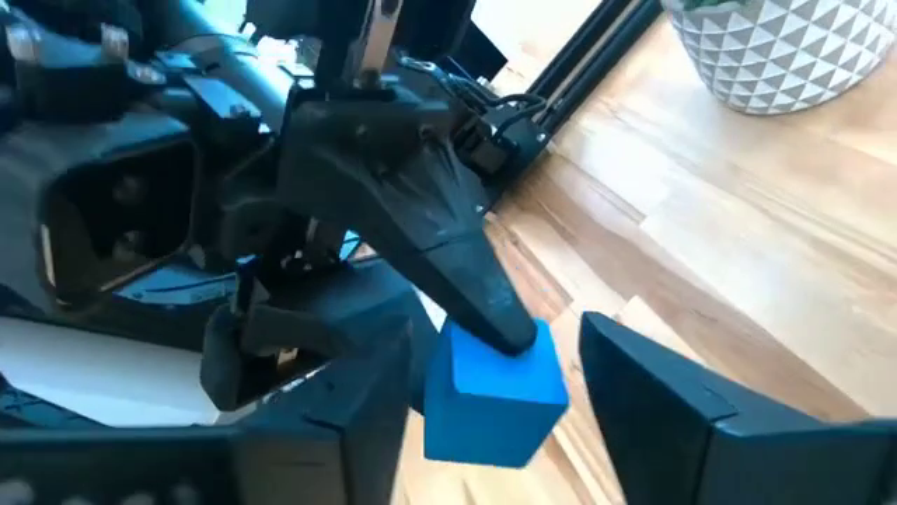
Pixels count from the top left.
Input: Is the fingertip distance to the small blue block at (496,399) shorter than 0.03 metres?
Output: Yes.
